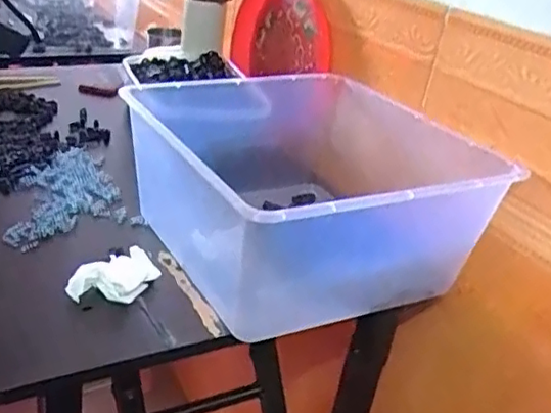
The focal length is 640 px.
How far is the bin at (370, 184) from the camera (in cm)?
68.6
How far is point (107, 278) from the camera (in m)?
0.589
